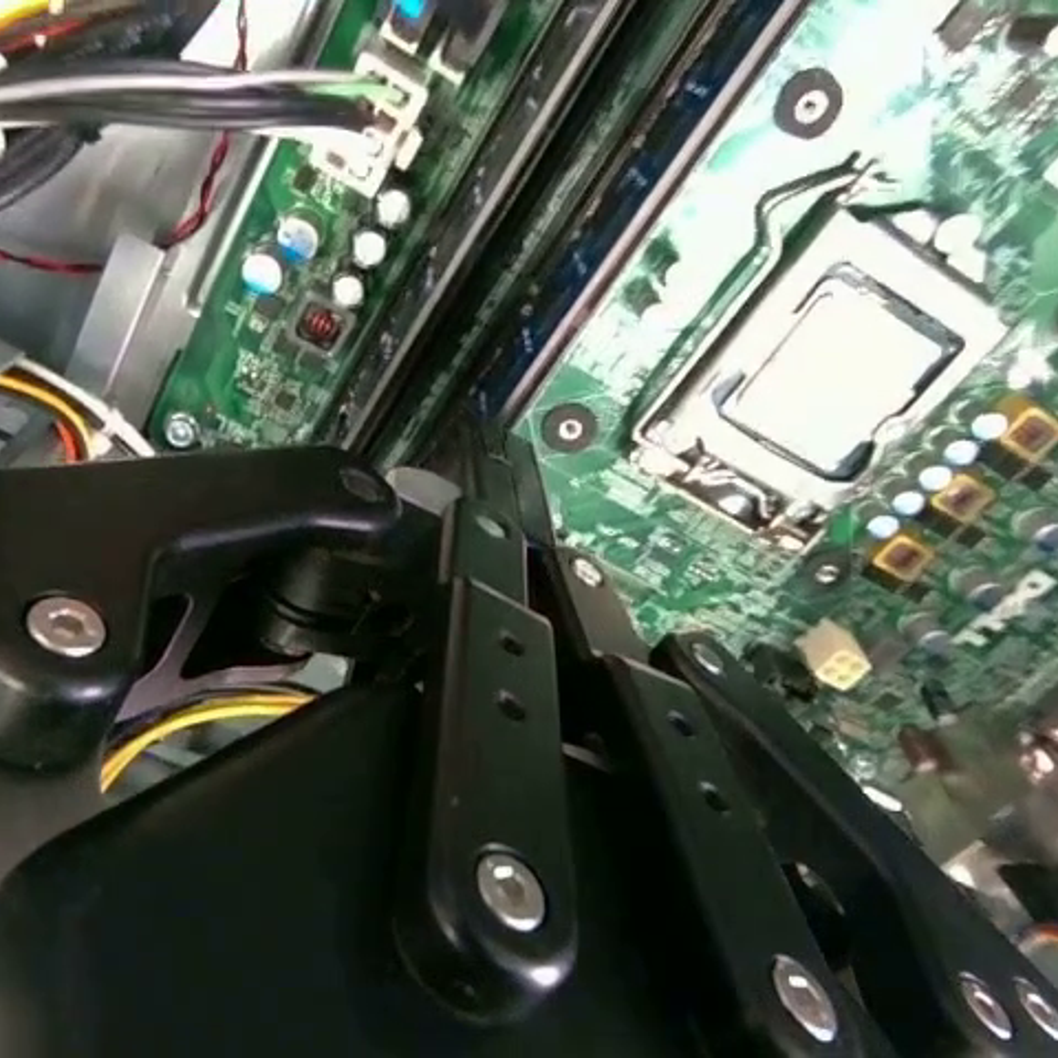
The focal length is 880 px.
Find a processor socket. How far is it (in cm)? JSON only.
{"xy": [862, 329], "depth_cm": 17.3}
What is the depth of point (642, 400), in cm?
18.7
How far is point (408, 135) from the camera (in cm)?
14.2
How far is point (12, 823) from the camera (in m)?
0.068
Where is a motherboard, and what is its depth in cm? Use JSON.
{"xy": [823, 408], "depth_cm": 18.1}
